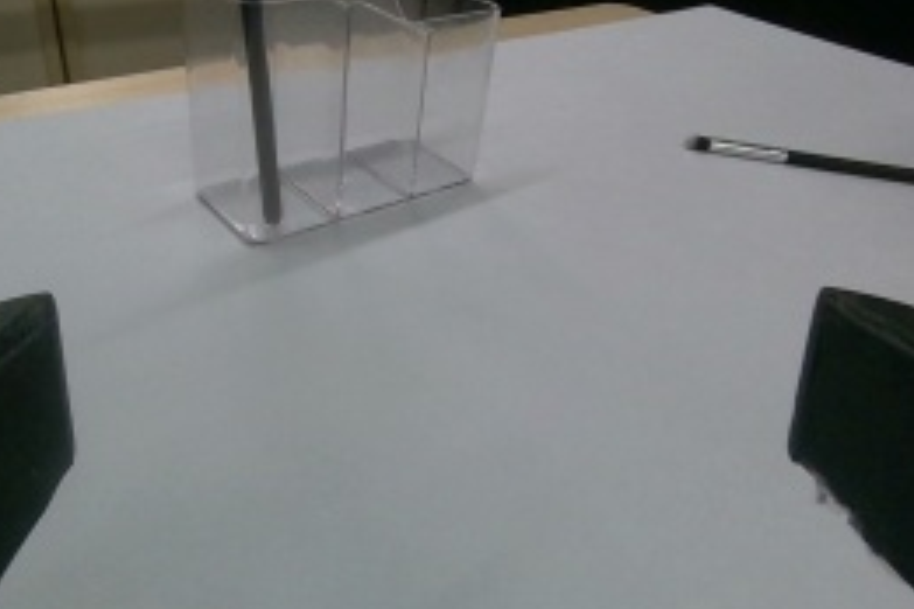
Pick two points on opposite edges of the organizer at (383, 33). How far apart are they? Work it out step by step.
True size ≈ 13.2 cm
Opposite edges: (189, 105), (486, 82)
Size in pixels = √((486 − 189)² + (105 − 82)²) = 298 px
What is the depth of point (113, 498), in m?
0.21
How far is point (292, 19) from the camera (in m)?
0.27
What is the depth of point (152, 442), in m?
0.23
